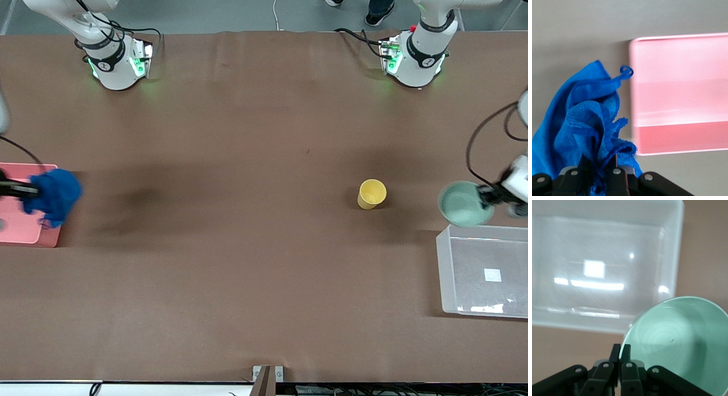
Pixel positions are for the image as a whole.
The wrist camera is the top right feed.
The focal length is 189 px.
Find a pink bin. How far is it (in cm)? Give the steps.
Position in the image: (699, 92)
Edge pixels: (696, 35), (703, 151)
Span in pixels = sqrt((703 - 696)^2 + (151 - 35)^2) = 116 px
Real span: about 24.4 cm
Depth = focal length * real span / span in pixels = 189 * 24.4 / 116 = 39.8 cm
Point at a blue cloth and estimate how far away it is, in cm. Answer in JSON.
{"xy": [577, 116], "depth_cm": 14.0}
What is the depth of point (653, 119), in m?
0.460
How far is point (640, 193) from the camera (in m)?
0.106
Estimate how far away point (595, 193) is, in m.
0.127
